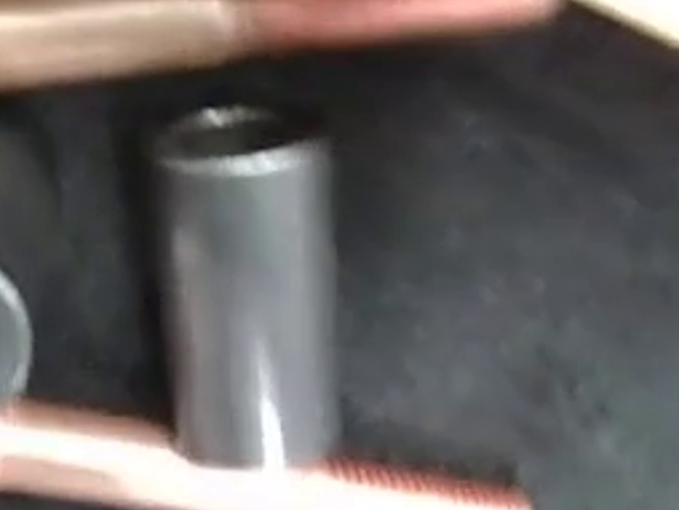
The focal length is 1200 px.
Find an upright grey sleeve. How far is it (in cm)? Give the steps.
Position in the image: (247, 292)
Opposite edges: (238, 105), (250, 465)
Span in the image = sqrt((250 - 238)^2 + (465 - 105)^2) = 360 px
Real span: about 4.2 cm
Distance = focal length * real span / span in the image = 1200 * 4.2 / 360 = 14.0 cm
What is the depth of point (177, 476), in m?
0.15
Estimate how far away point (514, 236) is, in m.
0.14
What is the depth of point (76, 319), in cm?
14.6
